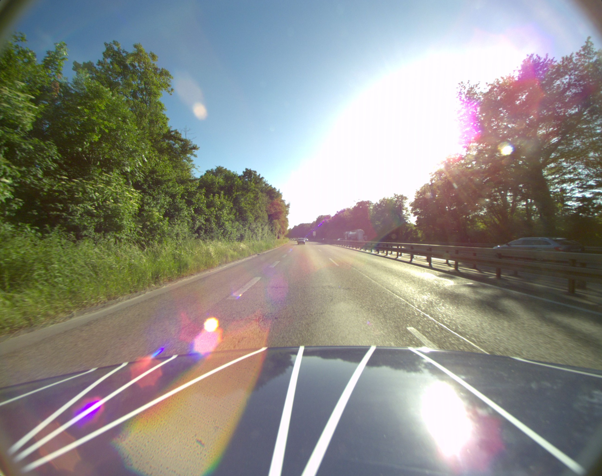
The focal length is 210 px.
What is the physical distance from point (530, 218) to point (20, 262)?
133ft

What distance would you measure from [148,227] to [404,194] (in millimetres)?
54609

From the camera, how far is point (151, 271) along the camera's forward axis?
7258 mm

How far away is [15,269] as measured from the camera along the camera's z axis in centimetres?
427

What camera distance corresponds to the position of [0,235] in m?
5.55

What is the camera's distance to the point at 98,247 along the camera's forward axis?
7.98m

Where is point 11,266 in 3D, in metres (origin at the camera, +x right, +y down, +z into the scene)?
(-5.82, 0.51, 4.24)

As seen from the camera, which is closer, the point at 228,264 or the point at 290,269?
the point at 290,269

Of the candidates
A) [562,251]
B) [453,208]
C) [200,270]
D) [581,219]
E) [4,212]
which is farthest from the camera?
[453,208]

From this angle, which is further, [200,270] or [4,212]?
[200,270]

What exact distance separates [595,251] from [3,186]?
78.7 feet

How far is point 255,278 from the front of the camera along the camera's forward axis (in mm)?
9221

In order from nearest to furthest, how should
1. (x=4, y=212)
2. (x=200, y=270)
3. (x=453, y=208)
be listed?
(x=4, y=212), (x=200, y=270), (x=453, y=208)

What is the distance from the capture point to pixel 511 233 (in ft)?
80.9

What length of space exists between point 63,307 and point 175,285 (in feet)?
10.9

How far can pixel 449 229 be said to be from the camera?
1353 inches

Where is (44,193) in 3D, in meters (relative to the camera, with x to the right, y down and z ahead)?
(-8.97, -1.63, 7.35)

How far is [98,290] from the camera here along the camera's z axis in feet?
17.3

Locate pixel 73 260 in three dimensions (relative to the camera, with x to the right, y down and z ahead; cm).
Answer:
(-568, 49, 524)

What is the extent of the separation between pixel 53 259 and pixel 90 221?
12.5 feet

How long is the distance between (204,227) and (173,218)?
4.73 meters

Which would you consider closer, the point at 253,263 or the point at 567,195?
the point at 253,263

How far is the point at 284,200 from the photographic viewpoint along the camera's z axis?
196 ft
